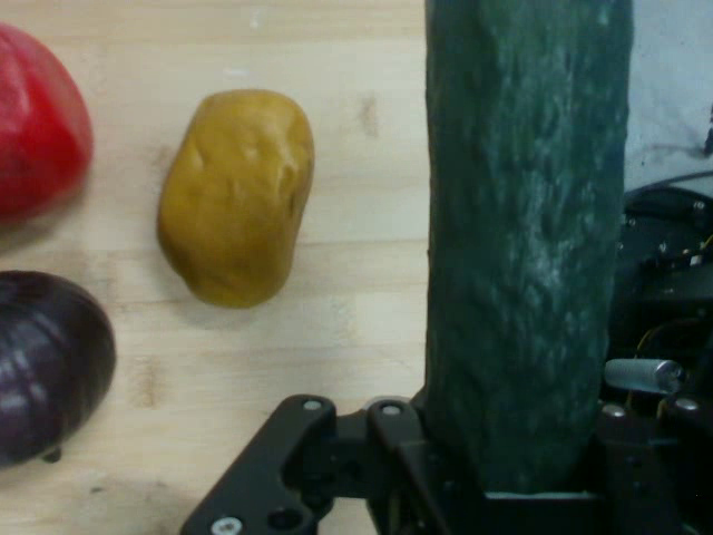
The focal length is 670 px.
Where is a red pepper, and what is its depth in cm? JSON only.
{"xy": [32, 122], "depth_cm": 26.0}
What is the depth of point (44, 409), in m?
0.24
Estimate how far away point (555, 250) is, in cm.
10.7
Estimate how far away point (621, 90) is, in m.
0.10
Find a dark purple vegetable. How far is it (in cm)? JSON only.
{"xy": [45, 362], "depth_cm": 24.0}
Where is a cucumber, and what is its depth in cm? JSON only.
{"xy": [525, 234], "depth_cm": 10.6}
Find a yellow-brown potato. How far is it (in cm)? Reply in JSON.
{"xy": [237, 196], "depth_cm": 26.7}
